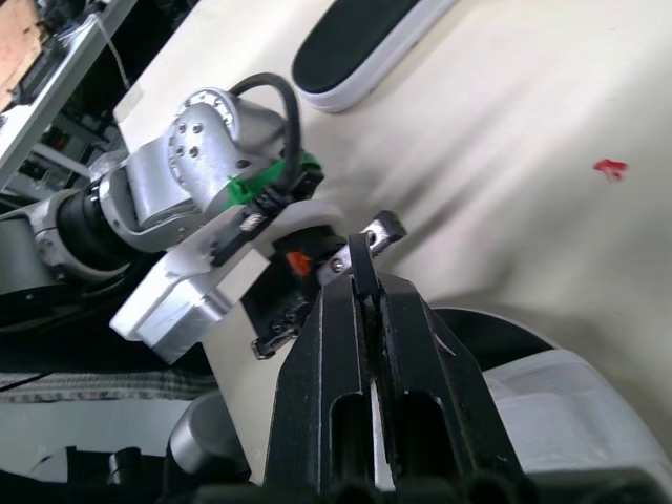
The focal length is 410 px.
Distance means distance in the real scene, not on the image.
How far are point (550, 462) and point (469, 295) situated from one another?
7.6cm

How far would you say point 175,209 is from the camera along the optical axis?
0.22 m

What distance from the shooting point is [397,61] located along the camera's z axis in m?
0.27

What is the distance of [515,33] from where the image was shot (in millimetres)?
224

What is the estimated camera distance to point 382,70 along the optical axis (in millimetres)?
272

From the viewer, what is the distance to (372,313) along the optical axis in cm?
8.7

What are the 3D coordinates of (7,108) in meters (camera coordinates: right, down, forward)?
(-0.886, -0.397, 1.076)

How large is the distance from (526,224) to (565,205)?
1.8 centimetres

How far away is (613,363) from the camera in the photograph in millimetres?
149

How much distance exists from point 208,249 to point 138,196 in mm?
110

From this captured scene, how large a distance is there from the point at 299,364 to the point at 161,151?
0.19 metres

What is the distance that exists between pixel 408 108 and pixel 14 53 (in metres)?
1.30

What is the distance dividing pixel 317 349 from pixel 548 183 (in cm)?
16.1

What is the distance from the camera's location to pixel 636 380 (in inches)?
5.63

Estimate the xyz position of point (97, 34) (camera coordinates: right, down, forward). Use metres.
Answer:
(-0.598, -0.554, 0.996)

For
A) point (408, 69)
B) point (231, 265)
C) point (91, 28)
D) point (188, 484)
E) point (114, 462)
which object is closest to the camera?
point (231, 265)

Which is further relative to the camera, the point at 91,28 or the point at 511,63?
the point at 91,28

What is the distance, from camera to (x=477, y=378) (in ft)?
0.22

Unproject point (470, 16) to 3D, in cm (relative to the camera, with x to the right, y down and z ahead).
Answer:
(8.3, -14.8, 24.6)

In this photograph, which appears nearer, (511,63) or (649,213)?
(649,213)

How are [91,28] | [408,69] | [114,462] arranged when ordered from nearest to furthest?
[408,69] → [114,462] → [91,28]

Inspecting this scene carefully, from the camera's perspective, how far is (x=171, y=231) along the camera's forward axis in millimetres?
240

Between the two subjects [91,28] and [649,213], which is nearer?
[649,213]
